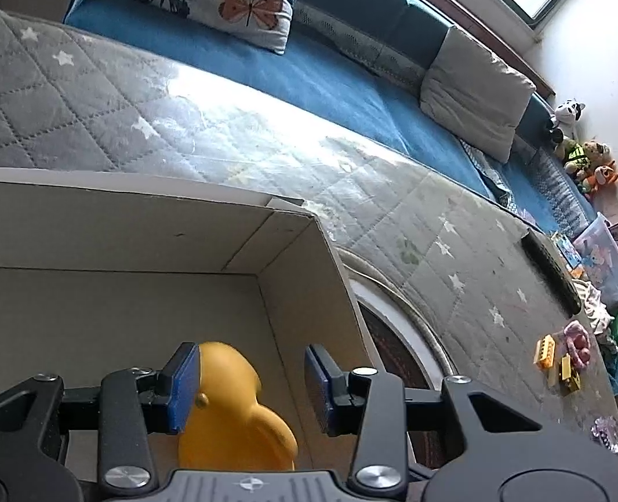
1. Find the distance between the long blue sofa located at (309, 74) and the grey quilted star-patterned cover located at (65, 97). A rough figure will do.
1.2 metres
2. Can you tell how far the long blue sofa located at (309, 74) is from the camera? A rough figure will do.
1.4 metres
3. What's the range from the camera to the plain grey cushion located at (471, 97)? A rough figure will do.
1.8 metres
